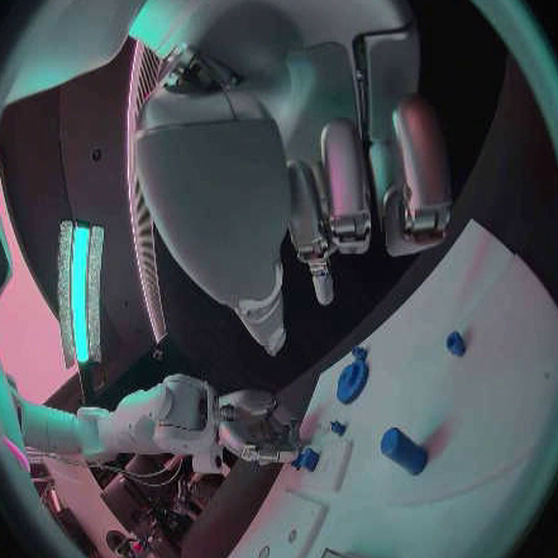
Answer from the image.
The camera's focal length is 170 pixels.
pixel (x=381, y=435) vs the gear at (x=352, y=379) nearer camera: Pixel (x=381, y=435).
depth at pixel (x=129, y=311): 61.0 inches.
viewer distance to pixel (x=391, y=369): 6.9 inches.
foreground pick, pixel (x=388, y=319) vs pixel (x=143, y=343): Pixel (x=388, y=319).
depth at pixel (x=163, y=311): 80.2 inches.
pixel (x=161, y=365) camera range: 82.9 inches.
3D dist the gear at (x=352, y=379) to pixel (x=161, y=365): 111.3 inches.
